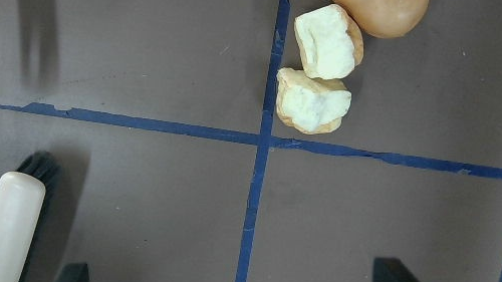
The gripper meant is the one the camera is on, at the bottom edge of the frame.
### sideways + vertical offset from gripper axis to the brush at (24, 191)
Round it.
left by 16 cm, down by 4 cm

